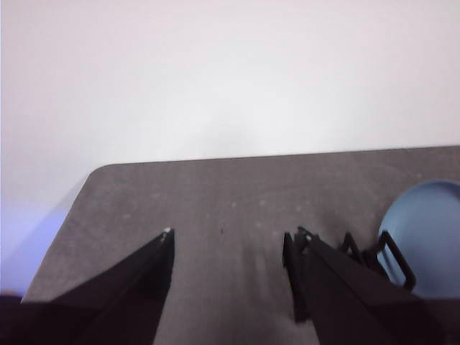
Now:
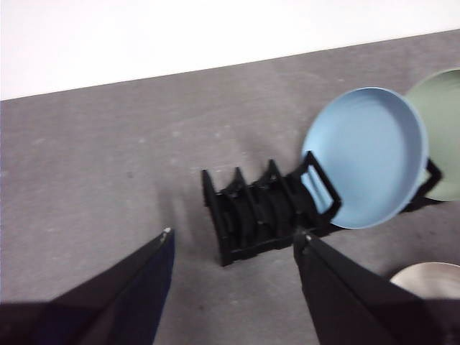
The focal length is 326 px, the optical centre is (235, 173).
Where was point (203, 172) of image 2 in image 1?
[284, 235]
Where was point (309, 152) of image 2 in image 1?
[385, 232]
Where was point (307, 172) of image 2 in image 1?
[383, 250]
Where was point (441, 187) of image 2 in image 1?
out of view
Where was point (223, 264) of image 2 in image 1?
[296, 321]
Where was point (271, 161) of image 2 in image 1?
[347, 233]
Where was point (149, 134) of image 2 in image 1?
[240, 201]
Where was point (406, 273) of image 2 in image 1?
out of view
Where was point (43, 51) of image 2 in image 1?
[172, 129]
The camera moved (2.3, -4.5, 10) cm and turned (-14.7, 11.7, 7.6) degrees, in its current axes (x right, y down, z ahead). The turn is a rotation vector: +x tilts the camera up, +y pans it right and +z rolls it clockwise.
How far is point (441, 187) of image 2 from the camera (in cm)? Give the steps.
In image 1: out of view, so can't triangulate
Depth: about 51.0 cm
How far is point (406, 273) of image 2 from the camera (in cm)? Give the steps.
In image 1: out of view, so can't triangulate
Depth: about 44.0 cm
